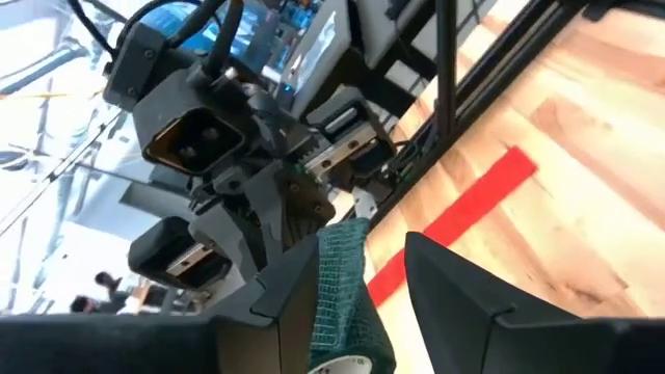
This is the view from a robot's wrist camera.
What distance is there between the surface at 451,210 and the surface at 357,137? About 30.8 cm.
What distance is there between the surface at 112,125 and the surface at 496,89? About 504.1 cm.
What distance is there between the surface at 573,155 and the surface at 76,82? About 525.7 cm.
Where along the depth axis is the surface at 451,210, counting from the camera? About 46.5 cm.
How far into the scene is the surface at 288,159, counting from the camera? About 20.6 cm.
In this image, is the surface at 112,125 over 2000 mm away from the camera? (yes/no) Yes.
